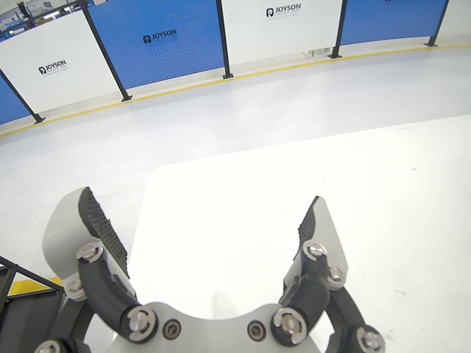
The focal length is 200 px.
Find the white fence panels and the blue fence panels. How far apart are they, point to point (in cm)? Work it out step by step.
White fence panels: at (282, 10), depth ≈ 212.7 cm
Blue fence panels: at (160, 39), depth ≈ 226.2 cm
Offset in the image plane ≈ 141.7 cm
Depth offset = 226.2 - 212.7 = 13.5 cm
Distance = sqrt(offset in the image plane^2 + depth offset^2) = sqrt(141.7^2 + 13.5^2) = 142.3 cm
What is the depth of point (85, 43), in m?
2.142
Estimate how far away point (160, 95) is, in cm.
269.3
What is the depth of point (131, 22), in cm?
211.0
